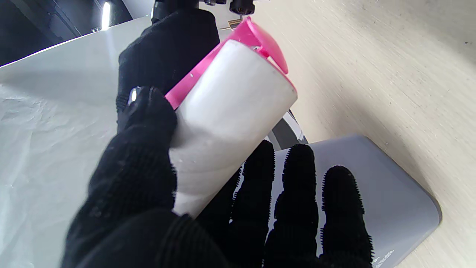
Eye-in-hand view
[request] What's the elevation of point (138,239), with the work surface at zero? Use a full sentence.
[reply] Point (138,239) is 21.9 centimetres above the work surface.
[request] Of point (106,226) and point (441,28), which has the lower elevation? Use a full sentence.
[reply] Of point (106,226) and point (441,28), point (441,28) is lower.
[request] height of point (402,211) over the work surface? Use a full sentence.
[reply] Point (402,211) is 3.7 centimetres above the work surface.
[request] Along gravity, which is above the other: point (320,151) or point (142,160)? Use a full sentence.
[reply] The one that's higher is point (142,160).
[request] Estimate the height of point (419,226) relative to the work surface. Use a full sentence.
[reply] Relative to the work surface, the height of point (419,226) is 2.6 centimetres.
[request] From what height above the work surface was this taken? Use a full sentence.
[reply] The camera is 19.3 centimetres above the work surface.
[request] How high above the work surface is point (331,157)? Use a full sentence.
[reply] Point (331,157) is 6.4 centimetres above the work surface.
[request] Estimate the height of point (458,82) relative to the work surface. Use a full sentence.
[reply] Relative to the work surface, the height of point (458,82) is 0.0 centimetres.
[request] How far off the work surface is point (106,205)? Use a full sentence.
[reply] Relative to the work surface, the height of point (106,205) is 22.7 centimetres.
